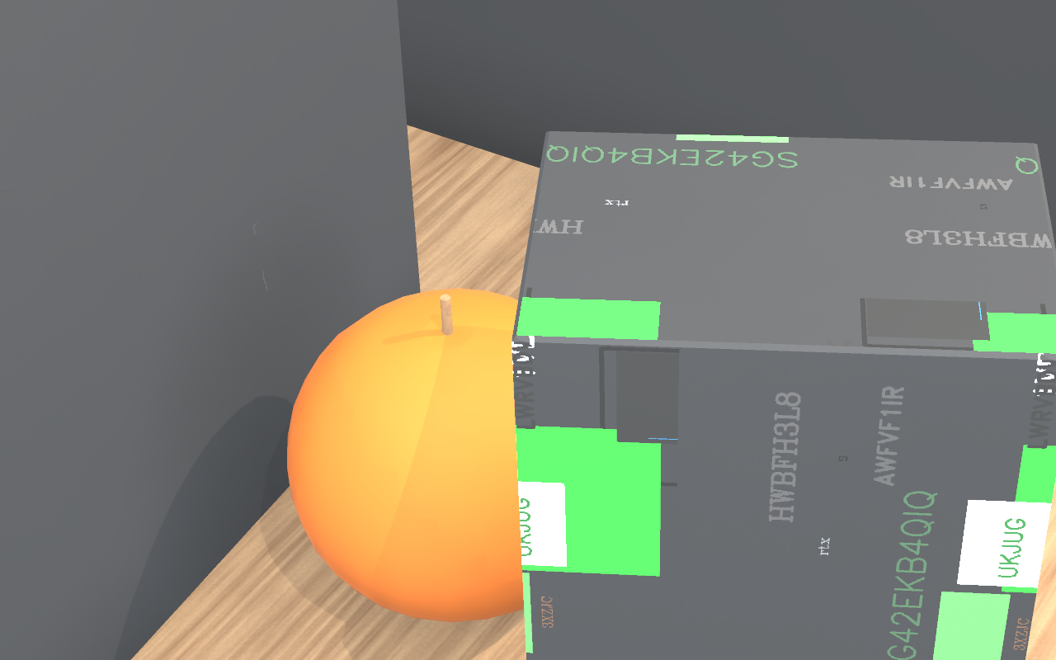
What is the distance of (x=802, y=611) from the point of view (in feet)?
1.249

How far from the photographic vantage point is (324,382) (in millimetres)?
493

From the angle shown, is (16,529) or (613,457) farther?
(16,529)

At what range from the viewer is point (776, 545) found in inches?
14.61

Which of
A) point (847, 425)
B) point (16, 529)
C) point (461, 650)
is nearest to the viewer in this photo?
point (847, 425)

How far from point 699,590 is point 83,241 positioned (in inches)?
6.30

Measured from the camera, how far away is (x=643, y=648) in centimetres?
39.1

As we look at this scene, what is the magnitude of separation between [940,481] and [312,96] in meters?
0.220

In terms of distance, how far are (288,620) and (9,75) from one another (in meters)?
0.171

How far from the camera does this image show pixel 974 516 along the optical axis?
1.189ft

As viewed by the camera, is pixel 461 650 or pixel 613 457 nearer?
pixel 613 457

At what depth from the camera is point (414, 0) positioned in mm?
691

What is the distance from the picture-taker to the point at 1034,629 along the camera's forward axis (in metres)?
0.513

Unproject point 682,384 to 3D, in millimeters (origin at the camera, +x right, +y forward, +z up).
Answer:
(26, 350, -9)

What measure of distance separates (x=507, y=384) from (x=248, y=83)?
0.094 m

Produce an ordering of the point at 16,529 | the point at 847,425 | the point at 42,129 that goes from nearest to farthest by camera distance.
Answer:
the point at 847,425 → the point at 42,129 → the point at 16,529

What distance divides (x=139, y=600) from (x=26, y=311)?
0.101 m

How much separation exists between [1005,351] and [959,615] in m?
0.061

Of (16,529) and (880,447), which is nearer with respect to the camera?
(880,447)

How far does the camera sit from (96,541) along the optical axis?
487 millimetres

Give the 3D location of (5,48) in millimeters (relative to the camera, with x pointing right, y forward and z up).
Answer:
(-103, 409, 56)

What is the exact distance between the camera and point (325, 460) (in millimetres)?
485

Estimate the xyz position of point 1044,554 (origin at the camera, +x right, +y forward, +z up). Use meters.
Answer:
(0.133, 0.533, -0.058)
